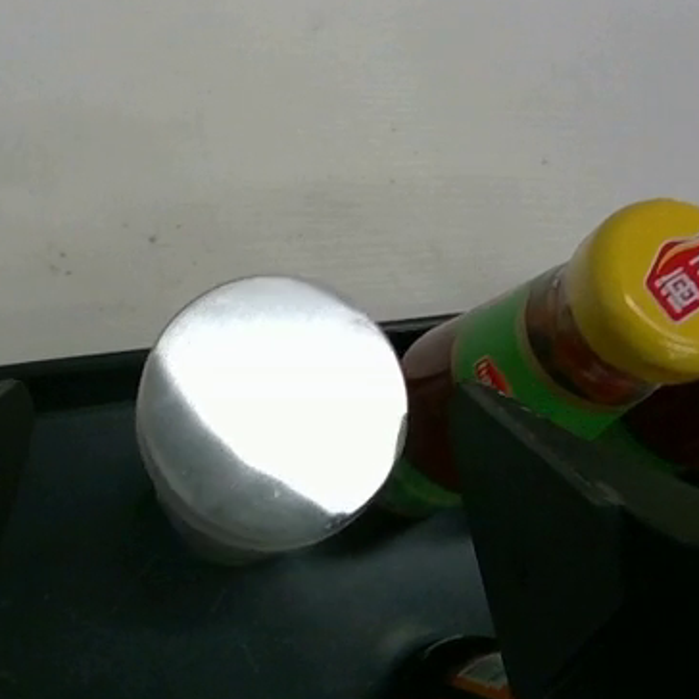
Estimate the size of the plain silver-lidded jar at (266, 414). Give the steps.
Physical size ~ 5.8 cm
Endpoints: (146, 468), (395, 357)
Size in the image = sqrt((395 - 146)**2 + (468 - 357)**2) = 273 px
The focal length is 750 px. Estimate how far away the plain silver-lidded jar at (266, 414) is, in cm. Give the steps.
Depth = focal length * physical size / size in the image = 750 * 5.8 / 273 = 15.9 cm
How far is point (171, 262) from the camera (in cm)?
32.9
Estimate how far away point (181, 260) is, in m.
0.329
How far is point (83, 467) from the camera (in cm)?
29.5
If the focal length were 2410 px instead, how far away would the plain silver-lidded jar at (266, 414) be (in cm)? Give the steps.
Depth = focal length * physical size / size in the image = 2410 * 5.8 / 273 = 51.2 cm
